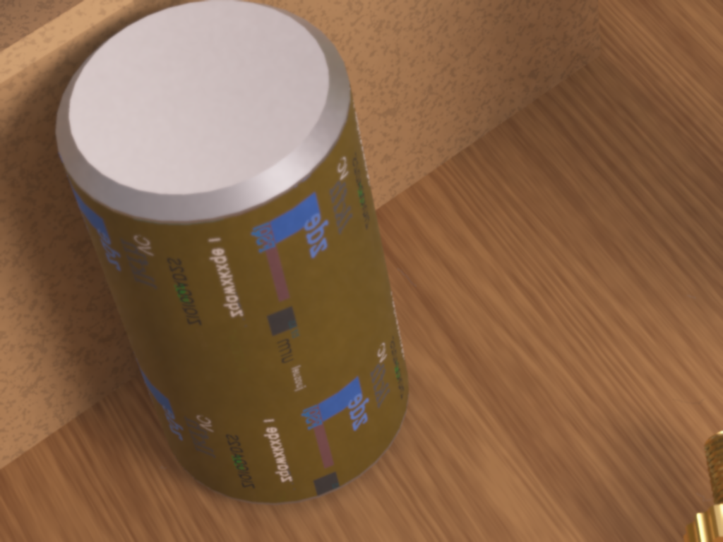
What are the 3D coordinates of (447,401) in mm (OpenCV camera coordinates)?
(23, 34, 533)

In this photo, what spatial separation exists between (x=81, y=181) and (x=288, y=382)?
0.242ft

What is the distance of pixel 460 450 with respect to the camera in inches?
20.59

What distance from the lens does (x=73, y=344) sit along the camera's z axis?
0.527m

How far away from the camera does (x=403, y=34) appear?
1.767ft

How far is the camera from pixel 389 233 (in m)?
0.571

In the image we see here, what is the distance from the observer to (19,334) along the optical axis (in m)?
0.512

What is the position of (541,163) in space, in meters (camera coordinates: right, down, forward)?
(0.052, -0.031, 0.580)

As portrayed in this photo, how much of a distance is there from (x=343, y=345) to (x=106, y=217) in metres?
0.071

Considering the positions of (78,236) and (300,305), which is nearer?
(300,305)

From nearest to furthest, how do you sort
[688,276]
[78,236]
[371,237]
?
[371,237] < [78,236] < [688,276]

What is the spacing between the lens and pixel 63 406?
0.540 m

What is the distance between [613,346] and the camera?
0.537 meters

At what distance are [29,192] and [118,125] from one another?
5.2 cm

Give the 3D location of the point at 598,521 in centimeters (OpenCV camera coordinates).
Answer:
(5.9, 6.3, 50.5)

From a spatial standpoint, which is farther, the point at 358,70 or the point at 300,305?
the point at 358,70

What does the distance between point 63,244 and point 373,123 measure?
0.323 ft

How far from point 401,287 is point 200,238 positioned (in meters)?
0.135

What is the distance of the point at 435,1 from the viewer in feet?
1.768

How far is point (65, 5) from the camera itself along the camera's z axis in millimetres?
643

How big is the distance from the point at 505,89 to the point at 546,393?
0.327 feet

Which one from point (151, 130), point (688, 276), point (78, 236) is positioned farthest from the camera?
point (688, 276)
